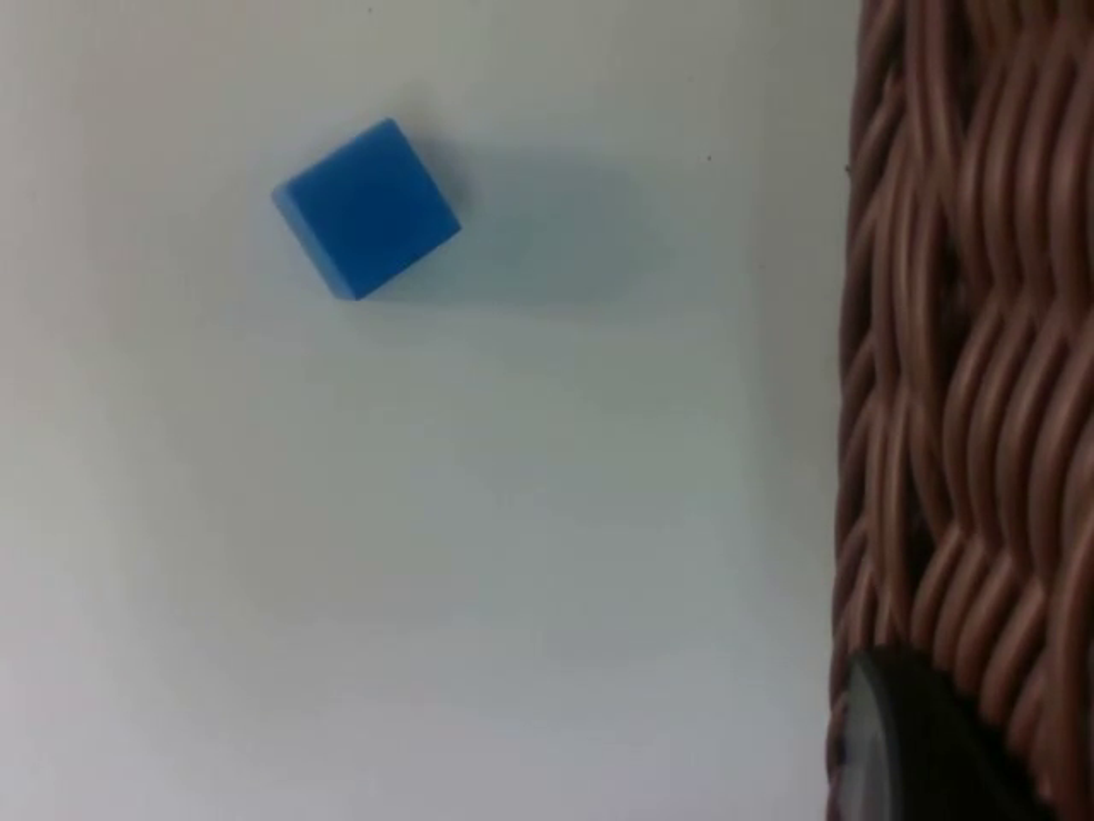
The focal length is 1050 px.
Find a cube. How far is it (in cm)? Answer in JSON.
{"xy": [366, 207], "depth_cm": 24.2}
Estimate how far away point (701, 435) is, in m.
0.306
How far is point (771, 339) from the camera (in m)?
0.311
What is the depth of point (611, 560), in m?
0.300
